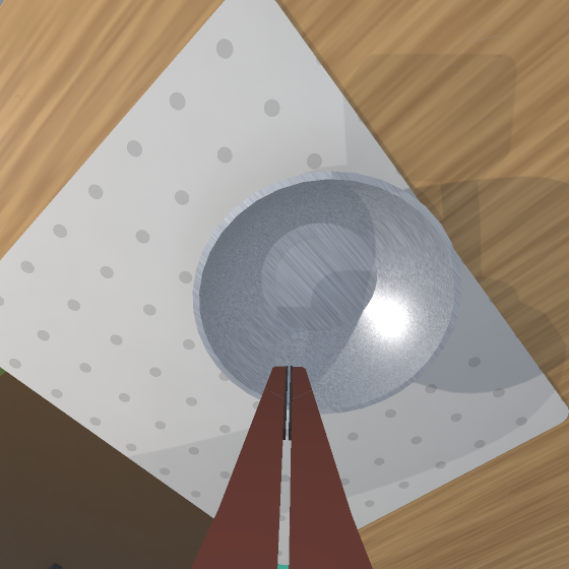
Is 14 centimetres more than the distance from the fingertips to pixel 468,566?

no

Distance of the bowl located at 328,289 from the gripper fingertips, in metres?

About 0.076 metres.

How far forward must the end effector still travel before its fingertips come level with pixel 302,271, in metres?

0.073 metres forward.

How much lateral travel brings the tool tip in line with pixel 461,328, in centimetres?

Around 10.3 centimetres right.

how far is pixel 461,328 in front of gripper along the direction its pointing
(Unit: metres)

About 0.077 metres along the axis.

